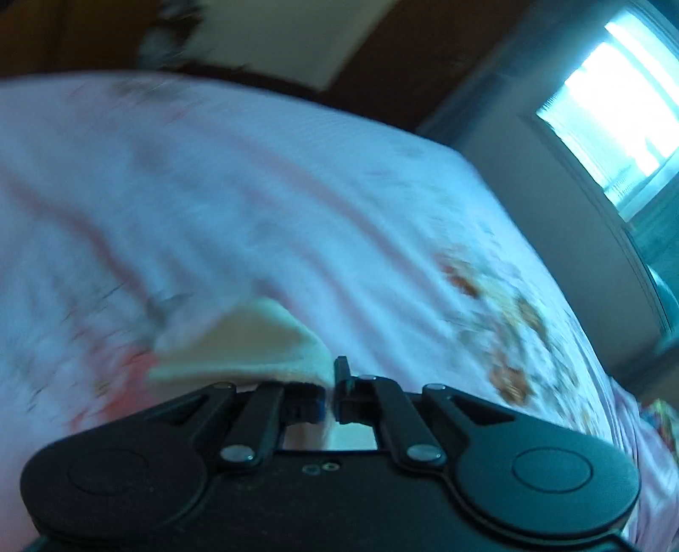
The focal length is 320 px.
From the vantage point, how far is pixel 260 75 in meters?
1.746

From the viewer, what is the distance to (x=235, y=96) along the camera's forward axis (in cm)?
33.0

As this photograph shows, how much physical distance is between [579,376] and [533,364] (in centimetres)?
32.8

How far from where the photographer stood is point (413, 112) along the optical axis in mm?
1703

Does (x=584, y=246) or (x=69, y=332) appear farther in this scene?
(x=584, y=246)

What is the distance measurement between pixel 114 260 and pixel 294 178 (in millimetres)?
197

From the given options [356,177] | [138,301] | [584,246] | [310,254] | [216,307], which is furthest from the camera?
[584,246]

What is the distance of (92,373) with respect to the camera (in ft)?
0.383

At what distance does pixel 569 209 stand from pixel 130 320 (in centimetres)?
188.4

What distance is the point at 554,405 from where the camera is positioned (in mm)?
376

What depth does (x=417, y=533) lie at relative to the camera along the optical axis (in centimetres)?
3.9

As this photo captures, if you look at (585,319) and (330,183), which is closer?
(330,183)

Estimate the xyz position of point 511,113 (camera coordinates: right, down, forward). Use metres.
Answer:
(1.019, -0.987, 1.378)

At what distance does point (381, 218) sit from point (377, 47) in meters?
2.154

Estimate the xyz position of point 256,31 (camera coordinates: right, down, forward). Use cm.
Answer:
(-45.9, -155.7, 141.0)

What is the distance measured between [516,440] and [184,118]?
0.336 m

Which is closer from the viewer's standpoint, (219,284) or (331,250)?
(219,284)

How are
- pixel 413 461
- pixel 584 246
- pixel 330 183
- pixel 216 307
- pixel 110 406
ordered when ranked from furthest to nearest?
pixel 584 246 > pixel 330 183 > pixel 216 307 > pixel 110 406 > pixel 413 461

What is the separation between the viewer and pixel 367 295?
0.879 ft

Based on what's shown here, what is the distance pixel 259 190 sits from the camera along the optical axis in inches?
10.27

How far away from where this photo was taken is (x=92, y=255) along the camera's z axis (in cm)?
14.4

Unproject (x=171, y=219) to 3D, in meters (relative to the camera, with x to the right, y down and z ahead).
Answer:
(-0.109, -0.047, 0.192)

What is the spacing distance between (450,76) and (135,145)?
6.407 ft
